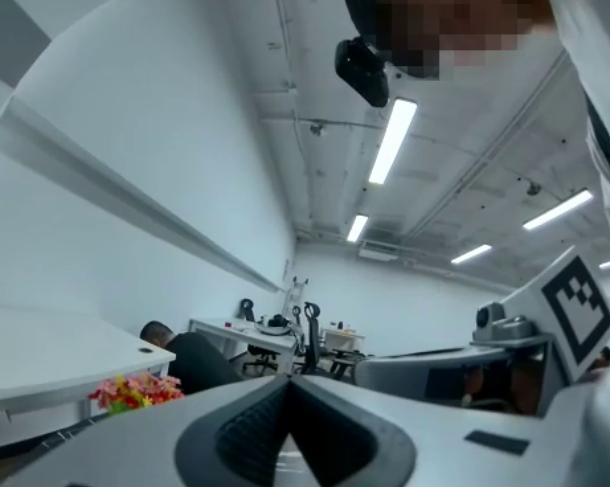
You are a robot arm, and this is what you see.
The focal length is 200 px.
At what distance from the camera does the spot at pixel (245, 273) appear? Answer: 268 centimetres
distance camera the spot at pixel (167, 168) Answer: 102 centimetres
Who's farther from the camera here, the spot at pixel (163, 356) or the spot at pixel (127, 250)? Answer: the spot at pixel (127, 250)
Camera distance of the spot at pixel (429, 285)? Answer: 478 centimetres
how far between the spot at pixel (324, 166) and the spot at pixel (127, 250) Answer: 277 centimetres
